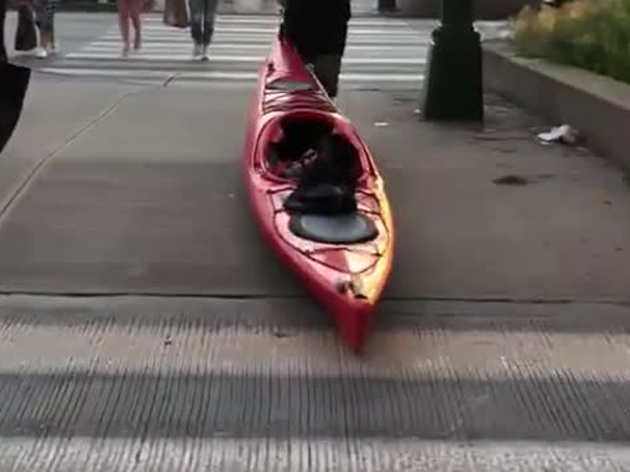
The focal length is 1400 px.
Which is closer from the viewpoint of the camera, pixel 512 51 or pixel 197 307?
pixel 197 307

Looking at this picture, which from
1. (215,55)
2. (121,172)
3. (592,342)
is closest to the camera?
(592,342)

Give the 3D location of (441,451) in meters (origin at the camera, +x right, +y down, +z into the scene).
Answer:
(0.41, 0.70, 4.53)

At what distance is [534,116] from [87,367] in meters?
7.40

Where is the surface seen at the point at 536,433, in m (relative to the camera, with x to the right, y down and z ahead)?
(0.74, 0.66, 4.70)

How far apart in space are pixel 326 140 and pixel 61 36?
17.1 m

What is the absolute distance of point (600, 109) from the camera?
969cm

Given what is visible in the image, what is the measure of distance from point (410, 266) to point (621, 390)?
1863mm

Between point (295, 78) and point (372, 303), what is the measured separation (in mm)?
3970

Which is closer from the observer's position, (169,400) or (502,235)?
(169,400)

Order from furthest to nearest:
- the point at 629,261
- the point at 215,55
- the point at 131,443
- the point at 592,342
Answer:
the point at 215,55, the point at 629,261, the point at 592,342, the point at 131,443

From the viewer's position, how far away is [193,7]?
18705mm

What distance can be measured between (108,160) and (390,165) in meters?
1.91

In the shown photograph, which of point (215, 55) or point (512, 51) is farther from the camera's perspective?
point (215, 55)

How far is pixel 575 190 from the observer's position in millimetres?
8613

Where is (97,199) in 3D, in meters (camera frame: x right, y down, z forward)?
(-1.27, -0.21, 8.19)

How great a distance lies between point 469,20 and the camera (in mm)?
11654

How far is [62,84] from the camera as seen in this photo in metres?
14.9

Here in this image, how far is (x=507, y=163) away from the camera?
9.61 m

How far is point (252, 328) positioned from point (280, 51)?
4.33 m

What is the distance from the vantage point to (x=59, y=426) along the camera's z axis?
4.69 meters

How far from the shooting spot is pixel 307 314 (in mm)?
6055

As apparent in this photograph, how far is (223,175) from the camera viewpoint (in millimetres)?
9005
